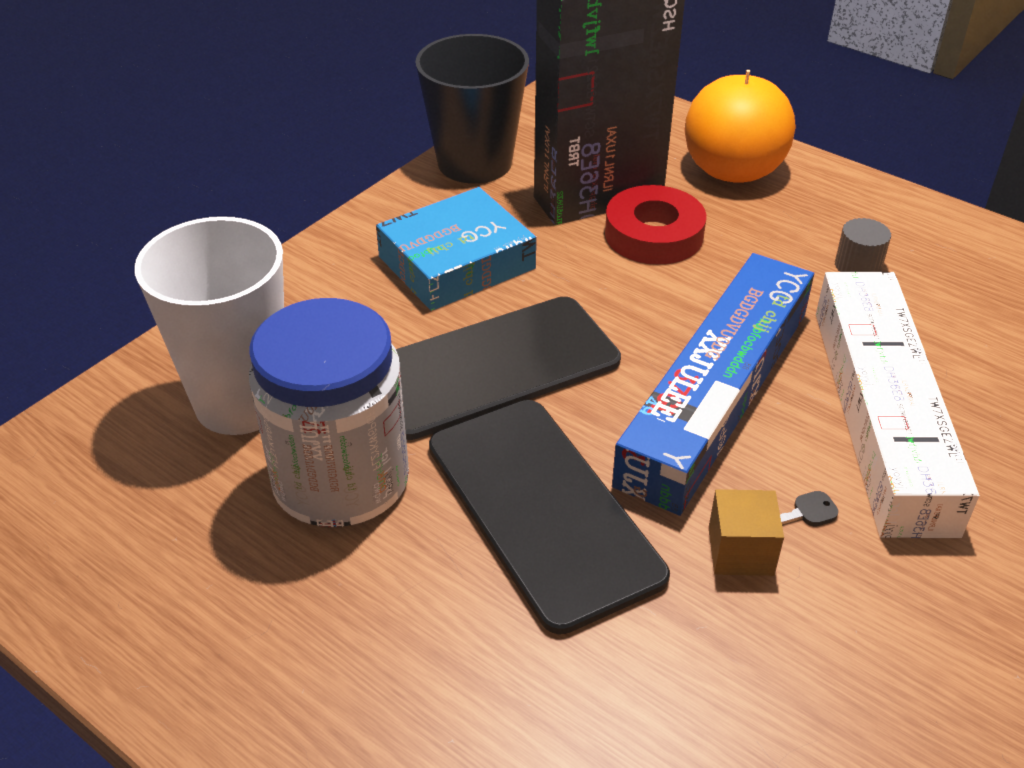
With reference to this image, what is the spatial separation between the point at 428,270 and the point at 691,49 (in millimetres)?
2214

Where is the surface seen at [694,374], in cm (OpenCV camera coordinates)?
(10.6, -0.6, 67.5)

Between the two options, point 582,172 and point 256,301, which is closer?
point 256,301

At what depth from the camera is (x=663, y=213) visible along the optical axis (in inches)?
33.14

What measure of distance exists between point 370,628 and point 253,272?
0.23 metres

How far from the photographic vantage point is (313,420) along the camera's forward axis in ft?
1.89

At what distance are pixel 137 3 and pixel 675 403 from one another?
2.73 m

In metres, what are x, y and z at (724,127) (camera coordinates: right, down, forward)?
(0.154, -0.186, 0.837)

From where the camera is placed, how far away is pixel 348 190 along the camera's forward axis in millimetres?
2351

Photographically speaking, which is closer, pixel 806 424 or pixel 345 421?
pixel 345 421

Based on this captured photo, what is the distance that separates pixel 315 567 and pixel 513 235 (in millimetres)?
283

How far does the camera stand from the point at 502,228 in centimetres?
79.5

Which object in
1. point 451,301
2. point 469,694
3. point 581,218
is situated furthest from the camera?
point 581,218

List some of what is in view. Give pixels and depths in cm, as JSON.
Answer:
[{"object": "box", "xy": [711, 384], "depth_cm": 66.9}, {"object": "block", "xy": [745, 532], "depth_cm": 59.5}]

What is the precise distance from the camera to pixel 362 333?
0.59 m

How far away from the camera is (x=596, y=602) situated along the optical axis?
23.30 inches

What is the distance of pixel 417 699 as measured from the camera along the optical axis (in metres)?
0.56

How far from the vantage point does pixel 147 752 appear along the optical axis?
0.54 m
